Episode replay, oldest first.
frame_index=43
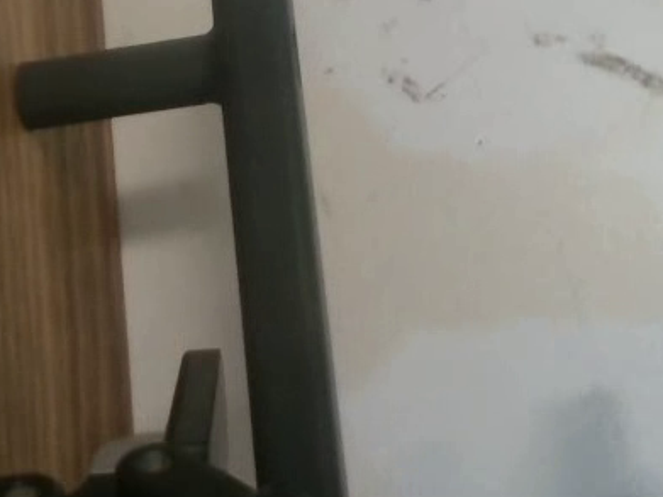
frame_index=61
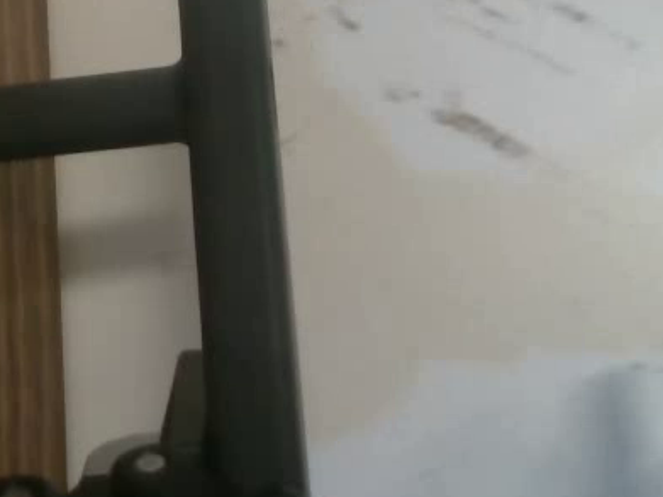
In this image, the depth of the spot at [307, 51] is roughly 246 mm.
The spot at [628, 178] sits 235 mm from the camera.
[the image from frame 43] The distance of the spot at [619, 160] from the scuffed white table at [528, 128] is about 22 mm.
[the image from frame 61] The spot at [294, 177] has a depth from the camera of 241 mm.
